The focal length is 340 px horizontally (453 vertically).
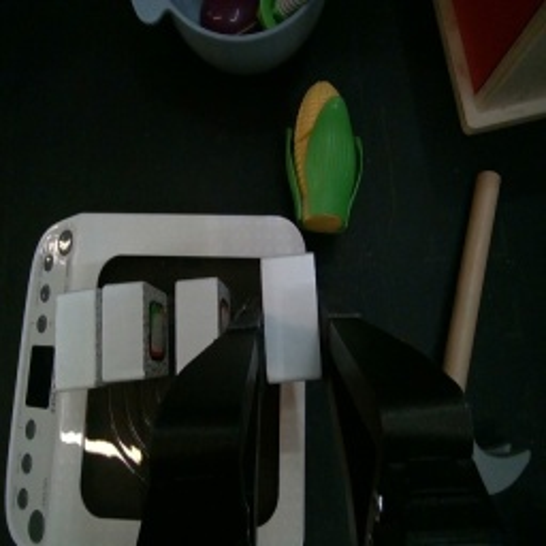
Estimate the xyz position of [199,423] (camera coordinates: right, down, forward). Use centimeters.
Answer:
(-1.6, 2.5, 7.2)

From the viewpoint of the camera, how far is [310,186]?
0.670ft

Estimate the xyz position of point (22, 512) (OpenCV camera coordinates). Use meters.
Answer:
(-0.146, 0.105, 0.192)

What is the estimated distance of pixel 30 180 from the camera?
241 millimetres

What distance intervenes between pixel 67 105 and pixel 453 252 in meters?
0.294

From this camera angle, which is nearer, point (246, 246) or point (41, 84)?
point (246, 246)

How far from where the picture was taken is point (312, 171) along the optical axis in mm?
203

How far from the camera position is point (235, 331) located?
4.31 inches

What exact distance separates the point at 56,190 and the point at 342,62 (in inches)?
8.80

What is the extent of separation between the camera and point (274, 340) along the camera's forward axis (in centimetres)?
12.1

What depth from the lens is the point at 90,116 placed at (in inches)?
9.82

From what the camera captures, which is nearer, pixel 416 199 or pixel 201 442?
pixel 201 442

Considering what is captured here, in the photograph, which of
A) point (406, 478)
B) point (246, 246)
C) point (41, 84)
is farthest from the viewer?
point (41, 84)

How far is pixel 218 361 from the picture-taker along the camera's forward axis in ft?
0.304

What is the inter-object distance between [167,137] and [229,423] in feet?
0.693

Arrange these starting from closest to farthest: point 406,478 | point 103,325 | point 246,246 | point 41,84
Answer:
point 406,478 → point 103,325 → point 246,246 → point 41,84

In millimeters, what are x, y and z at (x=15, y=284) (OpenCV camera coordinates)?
(-178, 7, 227)

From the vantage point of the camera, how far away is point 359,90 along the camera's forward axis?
0.252 metres

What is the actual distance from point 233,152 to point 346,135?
83 millimetres

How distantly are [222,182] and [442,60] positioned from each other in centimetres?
18.3

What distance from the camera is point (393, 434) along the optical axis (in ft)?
0.234

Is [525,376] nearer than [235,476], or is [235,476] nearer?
[235,476]

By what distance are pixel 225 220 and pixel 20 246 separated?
0.491ft
